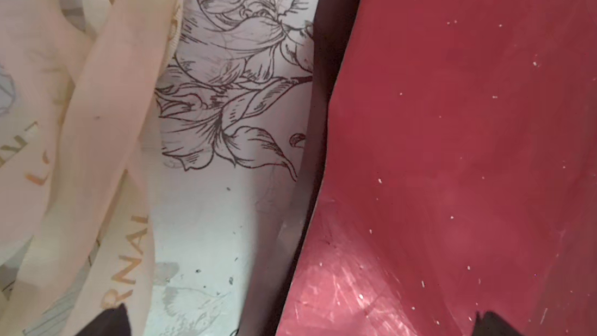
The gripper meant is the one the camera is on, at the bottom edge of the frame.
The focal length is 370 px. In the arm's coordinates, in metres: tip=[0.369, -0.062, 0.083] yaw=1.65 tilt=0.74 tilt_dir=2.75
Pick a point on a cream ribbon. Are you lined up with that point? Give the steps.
Cream ribbon: at (56, 179)
Spot straight below the gripper: (230, 278)
Error right in the picture: about -0.066 m
Error up in the picture: about 0.038 m
Picture right, in the arm's axes = (cos(yaw), sin(yaw)) = (cos(1.65), sin(1.65)) = (-0.079, 0.997)
Picture up, in the arm's axes = (-sin(yaw), cos(yaw)) = (-0.997, -0.079)
Move = error right * picture right + error up * picture up = -0.066 * (-0.079, 0.997) + 0.038 * (-0.997, -0.079) = (-0.033, -0.069) m
New position = tip + move = (0.369, -0.062) + (-0.033, -0.069) = (0.336, -0.131) m
Length of the move = sqrt((-0.033)^2 + (-0.069)^2) = 0.076 m
Lined up (within 0.02 m)? 0.076 >= 0.02, so no
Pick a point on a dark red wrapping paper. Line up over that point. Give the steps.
Dark red wrapping paper: at (477, 204)
Spot straight below the gripper: (230, 278)
Error right in the picture: about 0.143 m
Error up in the picture: about 0.028 m
Picture right, in the arm's axes = (cos(yaw), sin(yaw)) = (cos(1.65), sin(1.65)) = (-0.079, 0.997)
Picture up, in the arm's axes = (-sin(yaw), cos(yaw)) = (-0.997, -0.079)
Move = error right * picture right + error up * picture up = 0.143 * (-0.079, 0.997) + 0.028 * (-0.997, -0.079) = (-0.039, 0.140) m
New position = tip + move = (0.369, -0.062) + (-0.039, 0.140) = (0.330, 0.078) m
Length of the move = sqrt((-0.039)^2 + 0.140^2) = 0.145 m
Lined up already (within 0.02 m)? 0.145 >= 0.02, so no
